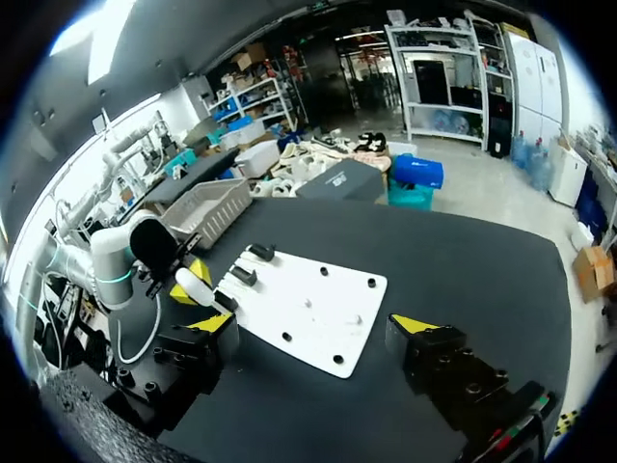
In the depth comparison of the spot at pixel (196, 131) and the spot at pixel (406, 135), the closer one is the spot at pixel (406, 135).
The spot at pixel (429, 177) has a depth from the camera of 1.06m.
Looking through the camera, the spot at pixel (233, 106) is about 3.38m away.
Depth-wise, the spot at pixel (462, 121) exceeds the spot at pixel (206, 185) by 1.16m.
